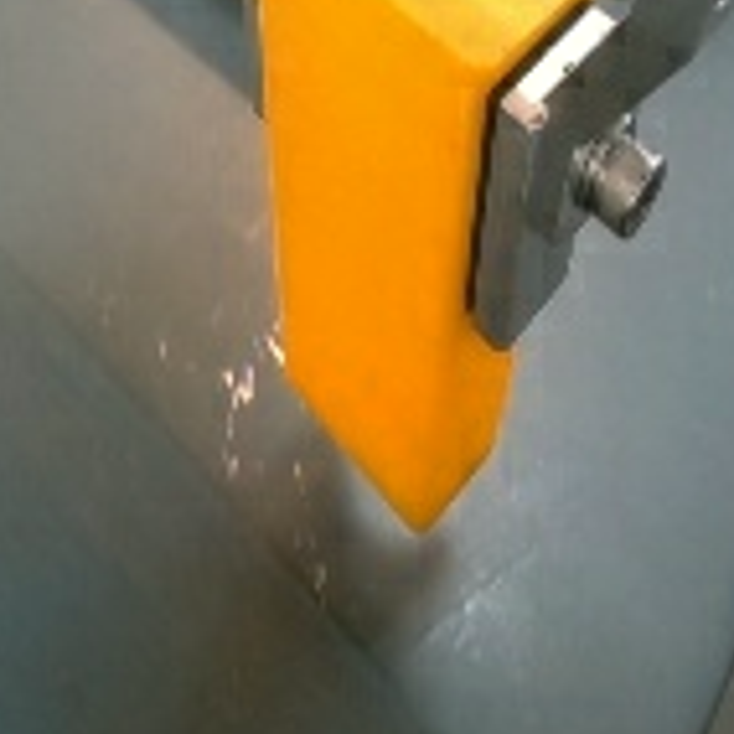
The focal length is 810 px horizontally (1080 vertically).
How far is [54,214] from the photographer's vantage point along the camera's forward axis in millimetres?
249

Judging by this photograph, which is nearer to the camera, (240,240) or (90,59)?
(240,240)

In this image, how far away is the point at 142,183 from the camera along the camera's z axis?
257mm

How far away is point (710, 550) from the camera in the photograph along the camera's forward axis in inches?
8.59

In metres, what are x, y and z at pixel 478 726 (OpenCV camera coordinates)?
(0.027, 0.064, 0.194)

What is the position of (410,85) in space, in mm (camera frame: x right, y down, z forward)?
(6, -30, 113)

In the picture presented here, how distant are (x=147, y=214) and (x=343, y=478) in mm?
92

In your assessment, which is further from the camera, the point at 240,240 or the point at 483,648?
the point at 240,240

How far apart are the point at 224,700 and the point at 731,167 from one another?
223 mm

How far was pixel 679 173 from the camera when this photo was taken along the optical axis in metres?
0.28

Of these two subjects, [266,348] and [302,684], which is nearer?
[302,684]

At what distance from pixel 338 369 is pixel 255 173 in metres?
0.11

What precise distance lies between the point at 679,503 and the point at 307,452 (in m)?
0.10

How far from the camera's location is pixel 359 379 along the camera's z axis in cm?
16.8

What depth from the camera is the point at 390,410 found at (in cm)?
16.5

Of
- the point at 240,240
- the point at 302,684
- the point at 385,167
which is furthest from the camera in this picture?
the point at 240,240

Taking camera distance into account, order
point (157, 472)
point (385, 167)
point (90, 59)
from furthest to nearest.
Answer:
point (90, 59) > point (157, 472) > point (385, 167)

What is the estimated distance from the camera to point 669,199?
271 mm

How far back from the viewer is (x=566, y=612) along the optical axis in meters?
0.21

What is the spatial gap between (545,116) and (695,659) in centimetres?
14.2

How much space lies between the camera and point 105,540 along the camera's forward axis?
0.542 ft

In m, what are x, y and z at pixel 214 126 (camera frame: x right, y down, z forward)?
(-0.051, -0.061, 0.269)

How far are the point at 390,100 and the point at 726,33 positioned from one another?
0.804ft
